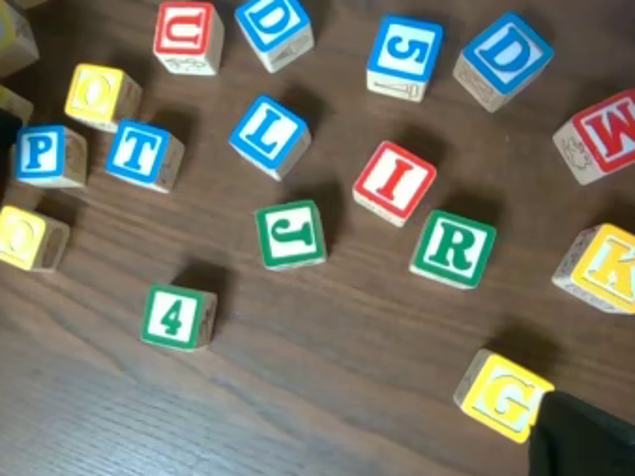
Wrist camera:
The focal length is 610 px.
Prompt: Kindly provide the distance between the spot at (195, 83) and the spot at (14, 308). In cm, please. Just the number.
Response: 17.5

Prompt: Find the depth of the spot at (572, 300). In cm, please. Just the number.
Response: 32.2

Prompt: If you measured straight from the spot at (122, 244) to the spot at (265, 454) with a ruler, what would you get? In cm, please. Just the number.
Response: 14.2

